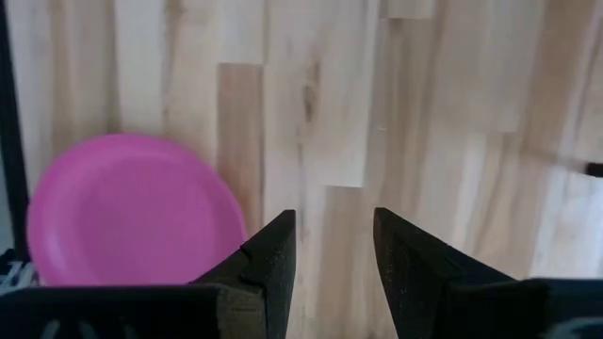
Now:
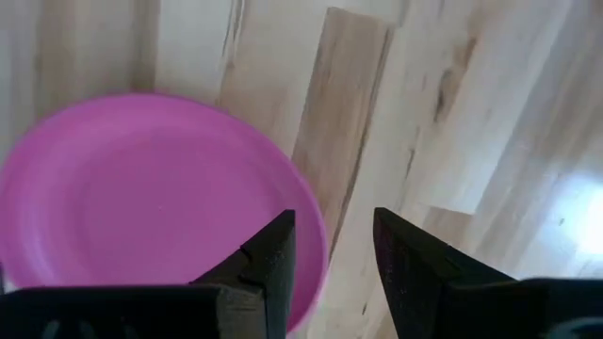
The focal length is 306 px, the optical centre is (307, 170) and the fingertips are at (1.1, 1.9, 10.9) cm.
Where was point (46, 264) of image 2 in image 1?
[66, 269]
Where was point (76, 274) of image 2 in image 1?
[86, 276]
